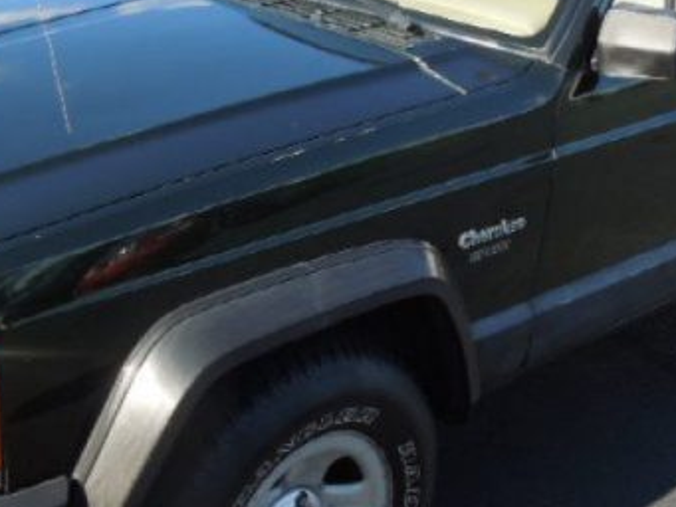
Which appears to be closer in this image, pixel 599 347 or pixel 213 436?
pixel 213 436

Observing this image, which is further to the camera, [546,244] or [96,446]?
[546,244]

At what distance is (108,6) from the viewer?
323 centimetres

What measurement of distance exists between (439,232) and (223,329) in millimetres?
668

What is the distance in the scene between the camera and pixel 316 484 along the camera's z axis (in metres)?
2.67

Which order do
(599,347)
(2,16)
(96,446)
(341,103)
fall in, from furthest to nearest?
(599,347) → (2,16) → (341,103) → (96,446)

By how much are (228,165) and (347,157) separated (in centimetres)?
27

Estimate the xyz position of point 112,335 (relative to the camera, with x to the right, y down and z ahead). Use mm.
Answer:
(-416, 151, 2212)

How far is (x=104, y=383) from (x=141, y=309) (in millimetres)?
152

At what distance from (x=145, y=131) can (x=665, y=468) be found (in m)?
2.17

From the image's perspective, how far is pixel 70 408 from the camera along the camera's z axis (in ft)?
7.22

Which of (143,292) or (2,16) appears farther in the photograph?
(2,16)

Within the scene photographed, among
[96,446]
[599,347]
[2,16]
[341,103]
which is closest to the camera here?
[96,446]

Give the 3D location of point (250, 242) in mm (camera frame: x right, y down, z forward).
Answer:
(-173, -21, 2381)

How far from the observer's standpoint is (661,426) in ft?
13.3

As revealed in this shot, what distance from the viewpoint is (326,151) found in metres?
2.51

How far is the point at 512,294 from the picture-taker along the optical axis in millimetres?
3029

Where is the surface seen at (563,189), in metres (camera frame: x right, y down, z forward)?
(0.57, -0.16, 3.04)

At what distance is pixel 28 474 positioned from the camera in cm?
219

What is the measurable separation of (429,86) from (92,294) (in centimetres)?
102

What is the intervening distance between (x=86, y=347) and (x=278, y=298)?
39 cm

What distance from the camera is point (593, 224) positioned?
10.5 ft

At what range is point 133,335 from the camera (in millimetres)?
2244
